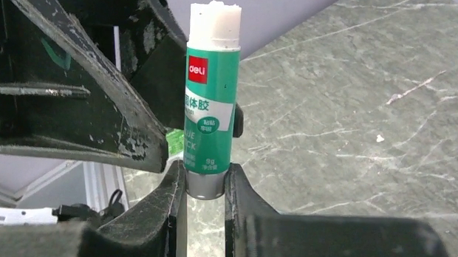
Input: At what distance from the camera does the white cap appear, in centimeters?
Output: Around 10.7 cm.
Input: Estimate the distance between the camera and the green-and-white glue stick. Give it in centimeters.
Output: Around 11.0 cm.
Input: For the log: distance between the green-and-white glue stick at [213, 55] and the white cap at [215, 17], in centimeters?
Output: Around 1.3 cm.
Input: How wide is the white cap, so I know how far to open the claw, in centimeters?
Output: Around 1.7 cm.
